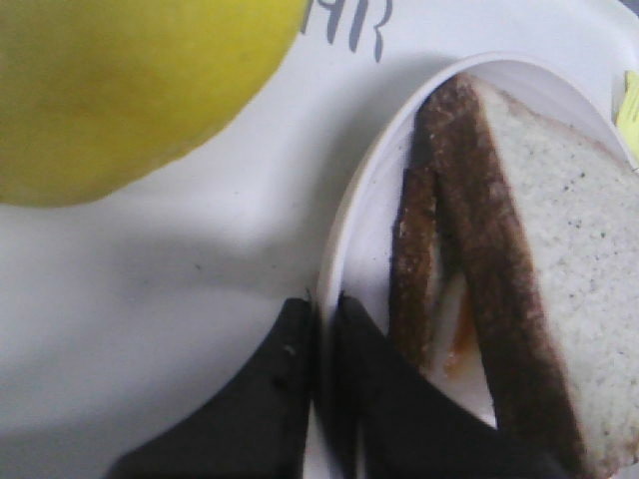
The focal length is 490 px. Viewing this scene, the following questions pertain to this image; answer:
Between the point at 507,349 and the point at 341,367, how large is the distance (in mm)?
50

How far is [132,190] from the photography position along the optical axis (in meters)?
0.118

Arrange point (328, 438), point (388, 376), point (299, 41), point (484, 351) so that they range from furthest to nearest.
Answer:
point (299, 41), point (484, 351), point (328, 438), point (388, 376)

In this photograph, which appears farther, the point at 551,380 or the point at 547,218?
the point at 547,218

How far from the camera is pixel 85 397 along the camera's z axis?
108mm

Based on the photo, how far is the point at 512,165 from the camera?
0.140 m

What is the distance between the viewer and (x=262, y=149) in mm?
143

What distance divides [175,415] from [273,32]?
91 mm

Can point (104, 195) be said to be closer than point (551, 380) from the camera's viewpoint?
Yes

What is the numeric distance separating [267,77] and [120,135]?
0.096ft

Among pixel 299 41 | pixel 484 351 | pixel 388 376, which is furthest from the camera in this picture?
pixel 299 41

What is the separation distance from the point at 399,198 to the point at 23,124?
4.49 inches

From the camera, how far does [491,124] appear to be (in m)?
0.144

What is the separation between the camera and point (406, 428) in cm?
6.7

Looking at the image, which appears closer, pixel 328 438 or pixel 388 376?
pixel 388 376

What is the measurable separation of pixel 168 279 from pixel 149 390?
2.6 centimetres

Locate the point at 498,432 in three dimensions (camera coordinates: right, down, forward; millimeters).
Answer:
(24, 29, 67)

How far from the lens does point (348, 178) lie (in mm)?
163

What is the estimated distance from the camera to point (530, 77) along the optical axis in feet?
0.589

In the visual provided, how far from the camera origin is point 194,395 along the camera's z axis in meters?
0.123

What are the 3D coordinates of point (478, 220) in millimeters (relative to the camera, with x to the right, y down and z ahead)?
(44, 1, 137)

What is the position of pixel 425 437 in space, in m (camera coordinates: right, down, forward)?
(0.014, 0.029, 0.065)

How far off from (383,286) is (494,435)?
8.6 centimetres
